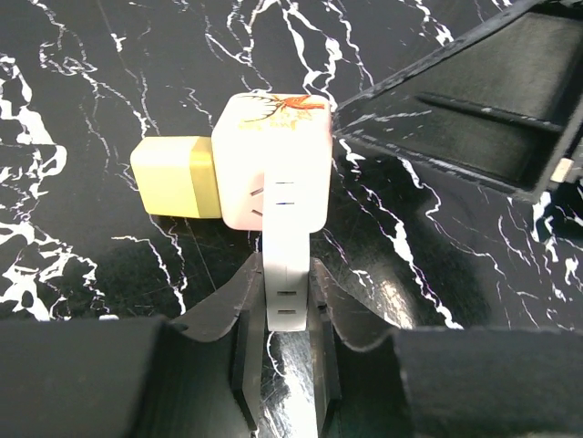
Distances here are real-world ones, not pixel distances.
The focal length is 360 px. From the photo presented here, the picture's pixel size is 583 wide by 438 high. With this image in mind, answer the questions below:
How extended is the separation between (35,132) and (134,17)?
0.110m

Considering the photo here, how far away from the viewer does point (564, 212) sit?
0.278 metres

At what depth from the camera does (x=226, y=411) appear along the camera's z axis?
0.215 feet

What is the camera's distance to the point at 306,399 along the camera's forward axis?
206mm

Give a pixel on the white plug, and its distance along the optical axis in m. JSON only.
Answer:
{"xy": [290, 260], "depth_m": 0.126}

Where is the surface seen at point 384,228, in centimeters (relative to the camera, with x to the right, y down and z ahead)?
(6.4, 0.4, 24.6)

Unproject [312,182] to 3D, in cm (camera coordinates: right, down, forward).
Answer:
(0.9, -1.9, 16.5)

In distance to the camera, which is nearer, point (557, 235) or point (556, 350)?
point (556, 350)

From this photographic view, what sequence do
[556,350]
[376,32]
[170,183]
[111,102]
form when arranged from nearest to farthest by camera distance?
[556,350], [170,183], [111,102], [376,32]

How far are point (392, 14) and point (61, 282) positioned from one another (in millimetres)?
323

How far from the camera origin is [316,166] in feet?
0.531

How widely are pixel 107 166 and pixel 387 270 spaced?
194 mm

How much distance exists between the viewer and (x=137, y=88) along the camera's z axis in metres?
0.242

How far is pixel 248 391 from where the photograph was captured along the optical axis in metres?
0.085

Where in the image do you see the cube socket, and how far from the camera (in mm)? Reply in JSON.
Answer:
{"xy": [273, 155], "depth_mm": 160}

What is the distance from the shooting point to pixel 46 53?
0.238 m

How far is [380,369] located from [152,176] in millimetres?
163

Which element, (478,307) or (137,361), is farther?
(478,307)

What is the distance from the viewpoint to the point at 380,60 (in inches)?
11.32
